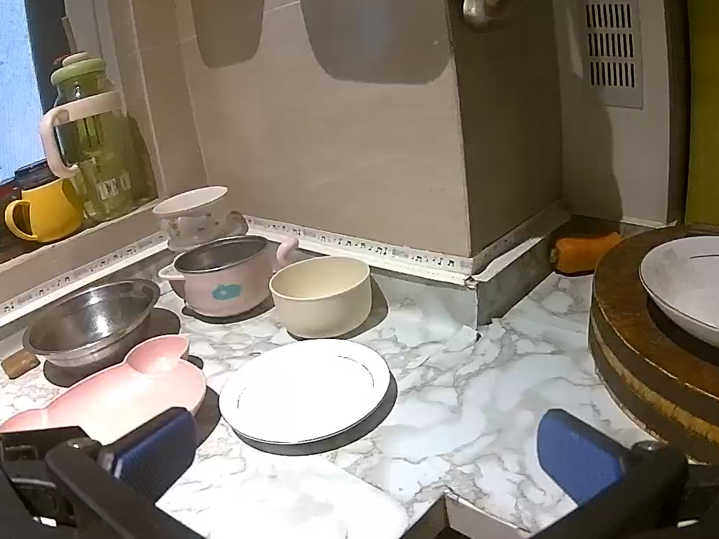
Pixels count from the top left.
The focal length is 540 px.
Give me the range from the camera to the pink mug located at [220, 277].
23.7 in

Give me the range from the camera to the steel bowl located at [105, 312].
25.3 in

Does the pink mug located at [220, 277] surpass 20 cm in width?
No

